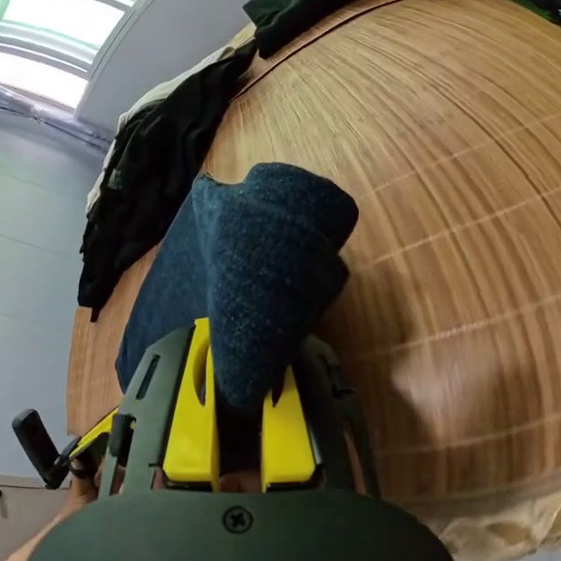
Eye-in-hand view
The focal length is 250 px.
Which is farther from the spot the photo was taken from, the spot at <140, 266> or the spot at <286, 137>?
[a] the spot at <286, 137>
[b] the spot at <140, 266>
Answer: b
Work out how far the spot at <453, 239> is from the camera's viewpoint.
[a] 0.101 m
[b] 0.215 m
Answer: b
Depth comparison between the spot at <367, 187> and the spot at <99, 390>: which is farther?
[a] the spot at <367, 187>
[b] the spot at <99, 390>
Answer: b
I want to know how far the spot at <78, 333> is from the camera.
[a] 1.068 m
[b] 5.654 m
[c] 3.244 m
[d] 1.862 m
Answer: a
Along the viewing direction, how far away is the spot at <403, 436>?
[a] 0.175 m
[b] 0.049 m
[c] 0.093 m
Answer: a
